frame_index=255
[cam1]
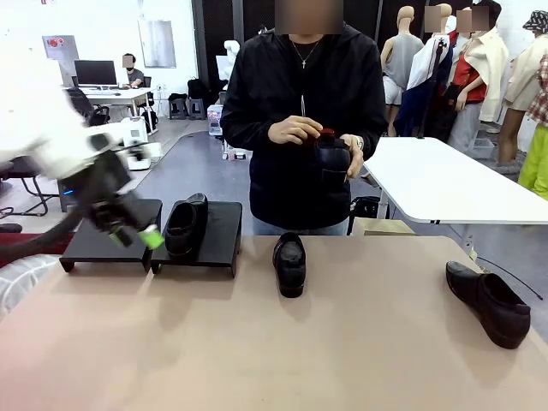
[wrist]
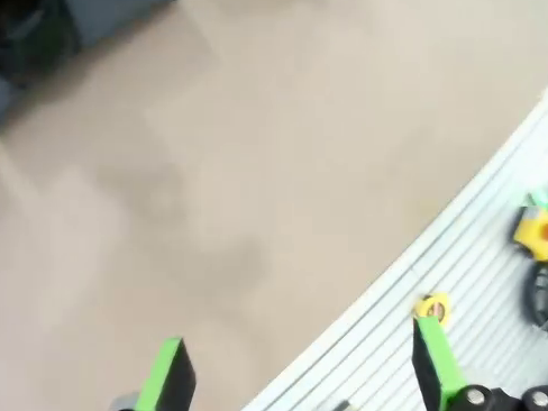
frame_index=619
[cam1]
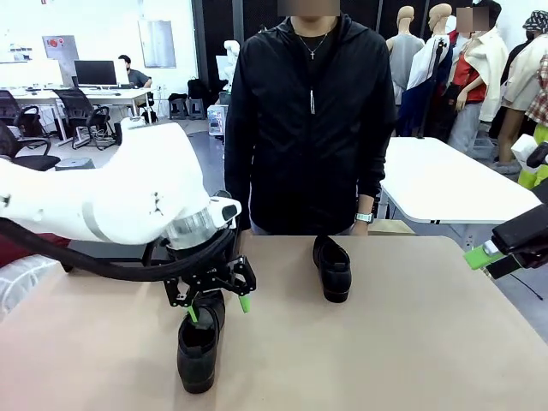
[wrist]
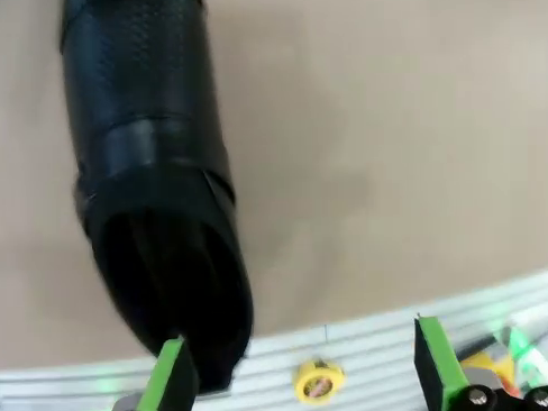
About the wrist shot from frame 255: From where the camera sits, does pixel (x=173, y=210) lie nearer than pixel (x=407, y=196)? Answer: Yes
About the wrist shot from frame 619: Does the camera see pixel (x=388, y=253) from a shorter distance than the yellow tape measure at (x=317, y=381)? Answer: Yes
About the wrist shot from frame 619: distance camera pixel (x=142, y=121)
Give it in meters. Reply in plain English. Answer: It's 0.164 m away.
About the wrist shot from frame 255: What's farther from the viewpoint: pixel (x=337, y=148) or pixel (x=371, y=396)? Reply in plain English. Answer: Pixel (x=371, y=396) is the farther one.
